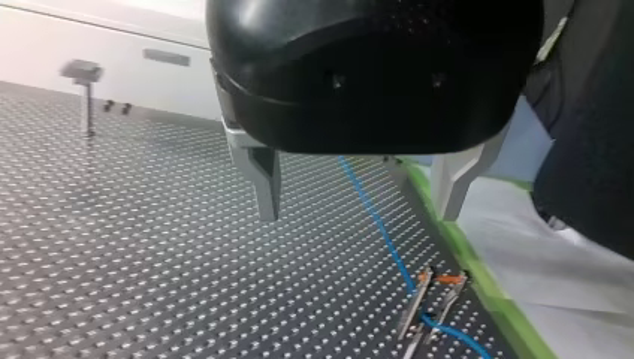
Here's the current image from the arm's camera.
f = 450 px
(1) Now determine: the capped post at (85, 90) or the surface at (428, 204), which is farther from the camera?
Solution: The surface at (428, 204)
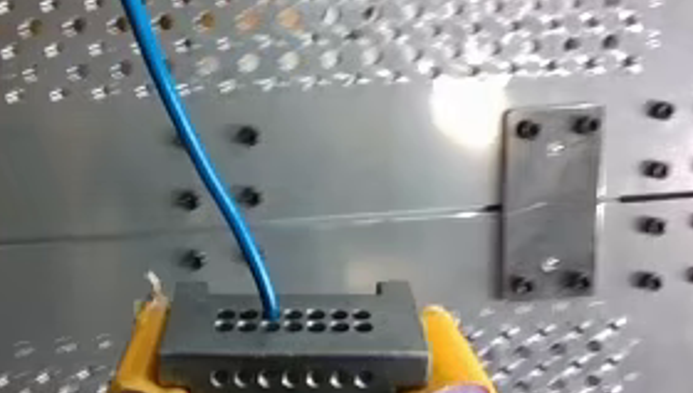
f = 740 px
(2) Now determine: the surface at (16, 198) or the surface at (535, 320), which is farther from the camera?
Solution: The surface at (535, 320)
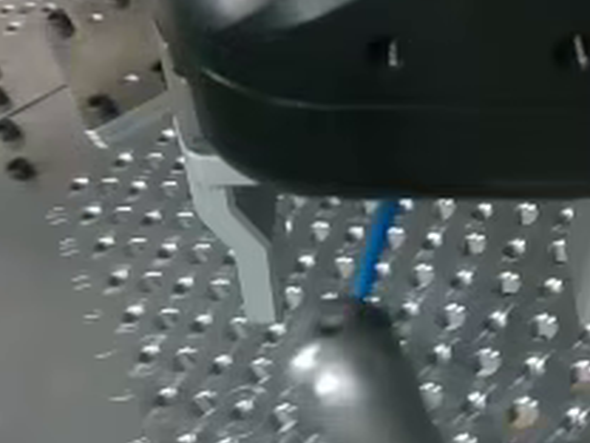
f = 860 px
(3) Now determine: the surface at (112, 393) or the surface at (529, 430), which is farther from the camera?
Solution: The surface at (112, 393)
